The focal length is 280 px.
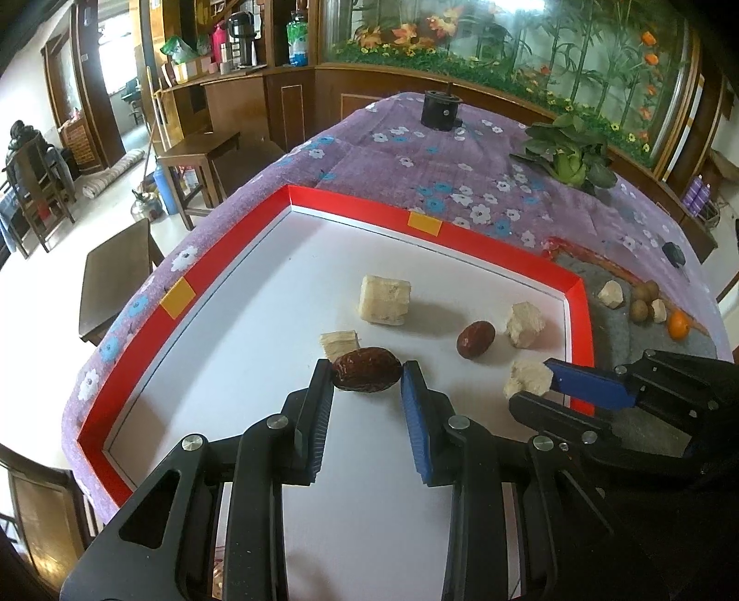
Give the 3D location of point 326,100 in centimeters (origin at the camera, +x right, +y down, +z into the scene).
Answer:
(-19.4, -98.8, 113.6)

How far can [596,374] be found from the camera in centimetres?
10.3

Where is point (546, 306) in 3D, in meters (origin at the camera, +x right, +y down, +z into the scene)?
(0.139, 0.004, 0.189)

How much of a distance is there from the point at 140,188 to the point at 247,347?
84.93 inches

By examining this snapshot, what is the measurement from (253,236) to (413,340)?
148 millimetres

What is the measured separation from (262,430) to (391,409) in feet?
0.27

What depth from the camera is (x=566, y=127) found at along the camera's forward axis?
27.3 cm

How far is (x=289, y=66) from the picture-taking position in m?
0.99

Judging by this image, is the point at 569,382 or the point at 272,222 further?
the point at 272,222

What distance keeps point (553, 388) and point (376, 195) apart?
22.8cm

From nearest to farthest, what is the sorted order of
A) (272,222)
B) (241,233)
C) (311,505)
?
(311,505), (241,233), (272,222)

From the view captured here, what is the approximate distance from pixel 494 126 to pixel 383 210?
1.486 feet

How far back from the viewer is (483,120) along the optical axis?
47.4 cm

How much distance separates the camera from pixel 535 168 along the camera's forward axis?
0.36 m

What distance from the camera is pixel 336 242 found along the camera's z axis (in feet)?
0.72

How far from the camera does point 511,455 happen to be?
0.07 metres

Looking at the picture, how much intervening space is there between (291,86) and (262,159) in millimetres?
455

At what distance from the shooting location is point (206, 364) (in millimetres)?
152

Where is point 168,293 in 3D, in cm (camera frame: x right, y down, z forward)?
(-12.7, -0.6, 15.1)

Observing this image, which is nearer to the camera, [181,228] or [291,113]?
[291,113]

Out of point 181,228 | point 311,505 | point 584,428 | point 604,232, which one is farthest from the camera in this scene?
point 181,228

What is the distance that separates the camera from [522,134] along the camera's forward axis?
1.474ft

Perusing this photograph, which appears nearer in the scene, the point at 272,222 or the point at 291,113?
the point at 272,222
